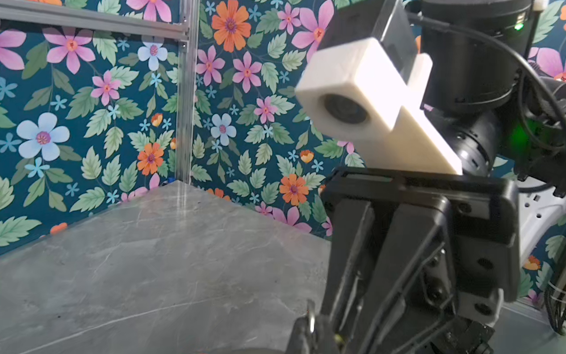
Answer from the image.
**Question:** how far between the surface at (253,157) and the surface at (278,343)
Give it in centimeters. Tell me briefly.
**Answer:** ~48.4 centimeters

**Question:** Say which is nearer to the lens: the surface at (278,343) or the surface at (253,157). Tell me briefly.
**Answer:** the surface at (278,343)

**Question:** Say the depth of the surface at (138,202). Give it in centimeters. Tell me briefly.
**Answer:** Close to 80.1 centimeters.

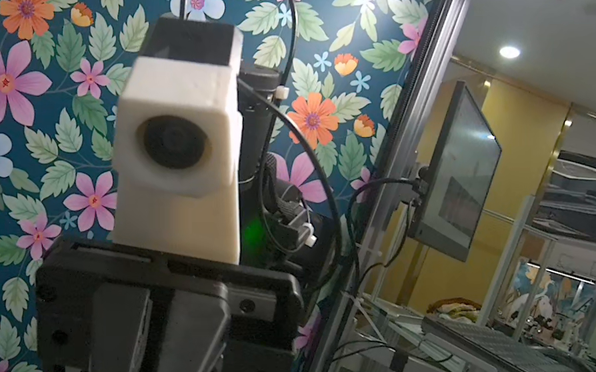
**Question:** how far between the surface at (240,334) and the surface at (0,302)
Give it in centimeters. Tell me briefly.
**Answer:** ~67.1 centimeters

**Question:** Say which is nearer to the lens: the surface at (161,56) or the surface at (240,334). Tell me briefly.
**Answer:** the surface at (161,56)

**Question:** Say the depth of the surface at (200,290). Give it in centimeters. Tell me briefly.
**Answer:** Close to 15.4 centimeters.

